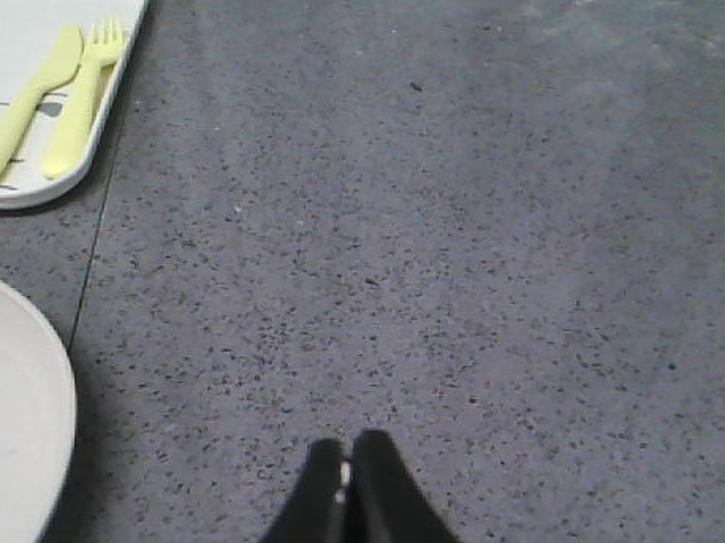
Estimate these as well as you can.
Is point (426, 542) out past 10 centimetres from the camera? no
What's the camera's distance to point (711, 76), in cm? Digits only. 50
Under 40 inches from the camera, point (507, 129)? yes
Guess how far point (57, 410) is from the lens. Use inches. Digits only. 10
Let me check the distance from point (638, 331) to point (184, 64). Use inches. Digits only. 12
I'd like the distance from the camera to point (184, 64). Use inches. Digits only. 19
